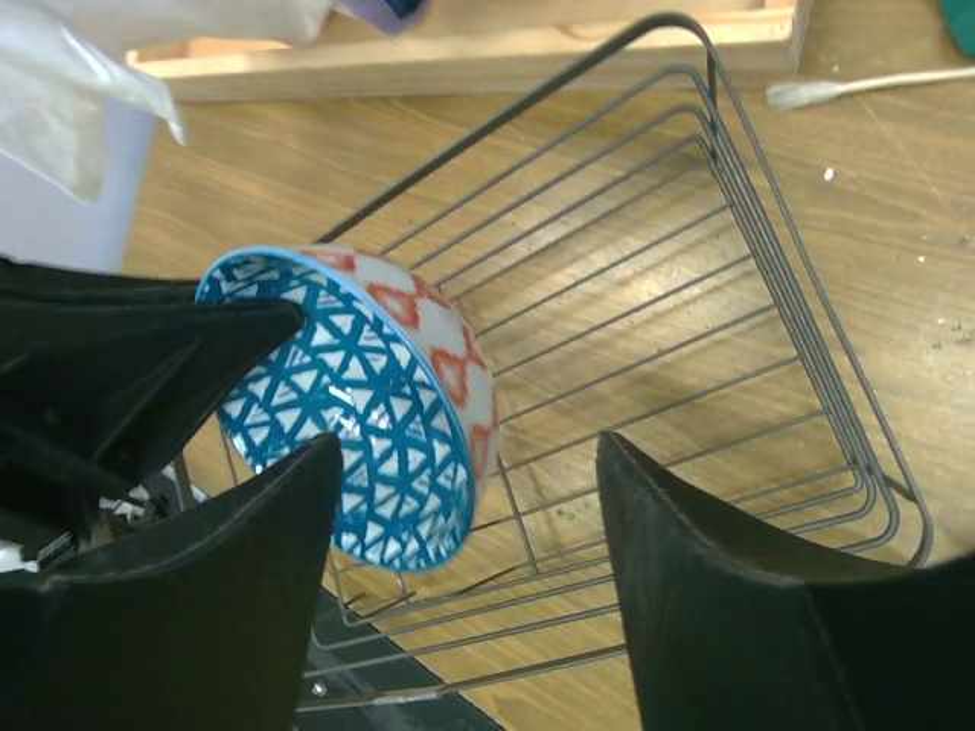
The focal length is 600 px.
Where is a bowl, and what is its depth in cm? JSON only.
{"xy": [384, 369], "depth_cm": 22.6}
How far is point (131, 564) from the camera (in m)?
0.07
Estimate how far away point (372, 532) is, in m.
0.21
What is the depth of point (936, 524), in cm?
29.9
